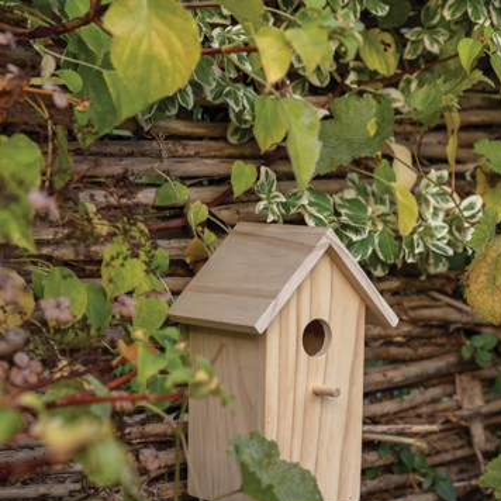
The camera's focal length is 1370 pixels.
how far is it the birdhouse front panel at (320, 380) to the birdhouse pitched roof at (266, 276)
(in cm) Spell it out.
Answer: Nine centimetres
Can you estimate how far the spot at (173, 486) is from the wooden birdhouse at (280, 355) in cm? Spell it out.
Answer: Sixteen centimetres
How far into the scene is the spot at (72, 337), counting from the camera in cm? Spell it out.
Answer: Ninety-nine centimetres
The spot at (87, 114) closer than 200 centimetres to the lens? (yes/no)
Answer: Yes
Based on this photo, what's the distance between the spot at (72, 337) and the spot at (460, 448) in cm? Spell it out.
Answer: Forty-five centimetres
So how far away from us is the birdhouse pitched roof in this picture in cm? Spell it out.
Answer: Ninety-nine centimetres
